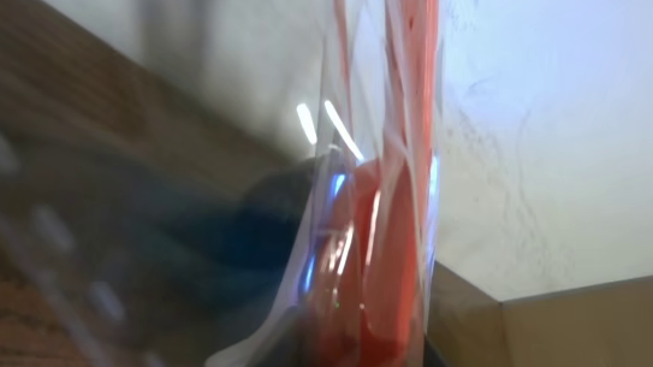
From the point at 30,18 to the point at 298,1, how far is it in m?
0.14

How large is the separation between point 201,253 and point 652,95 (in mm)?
359

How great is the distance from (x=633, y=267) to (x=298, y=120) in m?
0.74

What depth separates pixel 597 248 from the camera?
59.6 centimetres

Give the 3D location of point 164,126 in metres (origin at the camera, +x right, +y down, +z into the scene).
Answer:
(-0.099, -0.035, 0.245)

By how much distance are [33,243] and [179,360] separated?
0.09m

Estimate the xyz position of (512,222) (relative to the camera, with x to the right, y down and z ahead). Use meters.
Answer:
(0.242, 0.050, 0.495)

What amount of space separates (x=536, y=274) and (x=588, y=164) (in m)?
0.39

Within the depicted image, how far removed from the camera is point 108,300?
18.6 cm

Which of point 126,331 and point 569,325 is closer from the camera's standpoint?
point 126,331

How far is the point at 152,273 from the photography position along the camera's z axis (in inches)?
8.13

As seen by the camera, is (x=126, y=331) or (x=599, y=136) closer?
(x=126, y=331)

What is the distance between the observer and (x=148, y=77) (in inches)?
9.77

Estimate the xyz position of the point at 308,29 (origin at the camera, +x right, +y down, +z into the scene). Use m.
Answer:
(-0.011, -0.092, 0.236)

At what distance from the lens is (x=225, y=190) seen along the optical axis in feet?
0.87

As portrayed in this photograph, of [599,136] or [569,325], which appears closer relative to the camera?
[599,136]

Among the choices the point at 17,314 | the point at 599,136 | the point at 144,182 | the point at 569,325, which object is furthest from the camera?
the point at 569,325

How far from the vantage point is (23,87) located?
0.19 m

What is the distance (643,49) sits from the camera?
261 millimetres

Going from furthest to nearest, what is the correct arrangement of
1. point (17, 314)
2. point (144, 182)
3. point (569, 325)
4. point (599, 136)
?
point (569, 325), point (599, 136), point (144, 182), point (17, 314)

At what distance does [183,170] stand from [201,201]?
0.02 m

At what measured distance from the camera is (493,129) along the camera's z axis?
12.93 inches

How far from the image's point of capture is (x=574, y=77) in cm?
28.0
